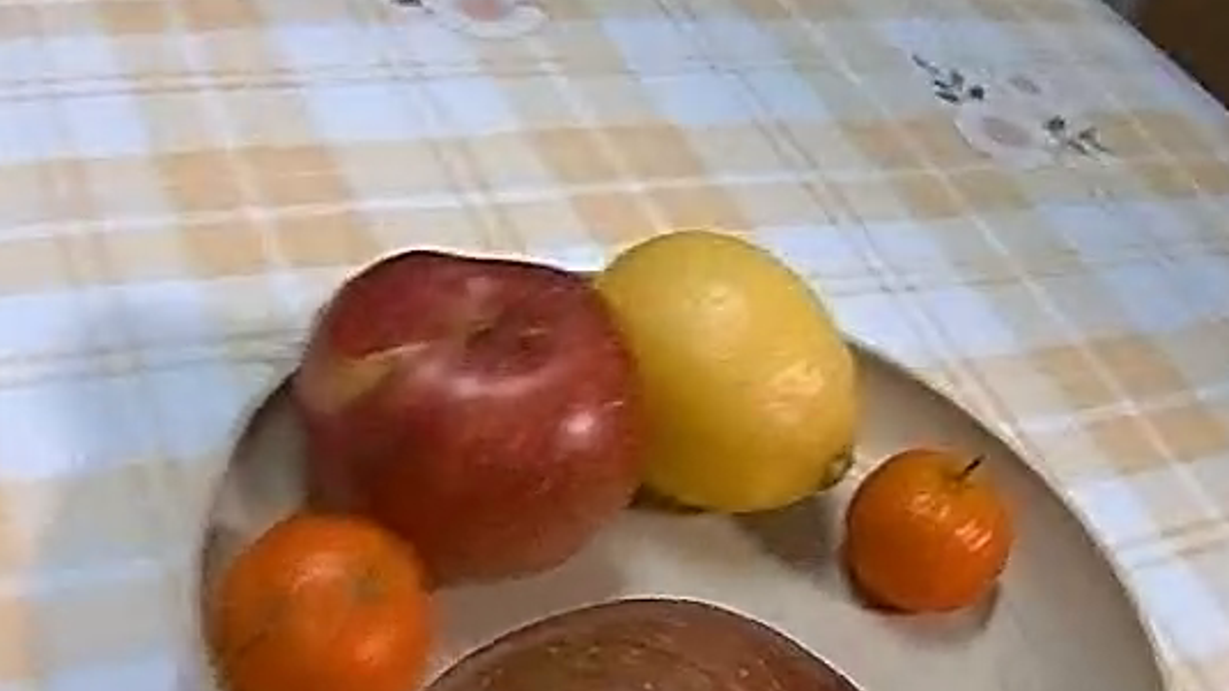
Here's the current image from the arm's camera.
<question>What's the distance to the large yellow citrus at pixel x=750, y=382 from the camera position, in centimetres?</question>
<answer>34.0 cm</answer>
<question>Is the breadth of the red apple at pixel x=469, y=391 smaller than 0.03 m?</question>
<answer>no</answer>
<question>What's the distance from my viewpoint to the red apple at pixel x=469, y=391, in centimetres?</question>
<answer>30.2 cm</answer>
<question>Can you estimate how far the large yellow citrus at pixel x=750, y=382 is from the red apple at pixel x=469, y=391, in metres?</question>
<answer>0.065 m</answer>
